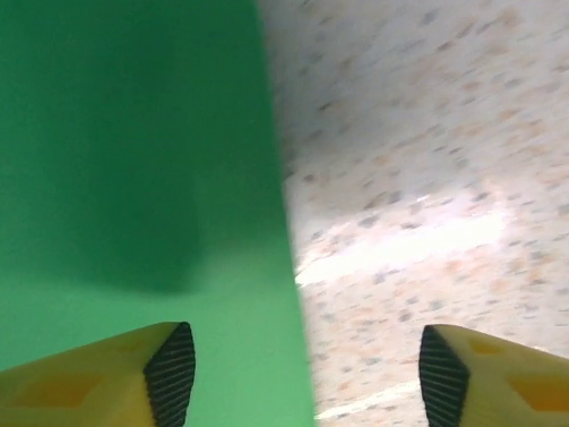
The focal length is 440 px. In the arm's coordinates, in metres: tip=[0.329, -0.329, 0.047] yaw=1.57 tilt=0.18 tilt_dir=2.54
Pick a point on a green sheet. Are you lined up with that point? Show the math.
Green sheet: at (110, 194)
Where the gripper would land: (294, 266)
Gap right in the picture ~ -0.047 m
Gap up in the picture ~ 0.024 m
Picture right, in the arm's axes = (cos(yaw), sin(yaw)) = (cos(1.57), sin(1.57)) = (0.001, 1.000)
Picture up, in the arm's axes = (-sin(yaw), cos(yaw)) = (-1.000, 0.001)
Move = gap right * picture right + gap up * picture up = -0.047 * (0.001, 1.000) + 0.024 * (-1.000, 0.001) = (-0.024, -0.047) m
Goal = tip + move = (0.329, -0.329) + (-0.024, -0.047) = (0.305, -0.376) m
Length of the move = sqrt((-0.024)**2 + (-0.047)**2) = 0.053 m
Lined up (within 0.02 m)? 0.053 >= 0.02, so no
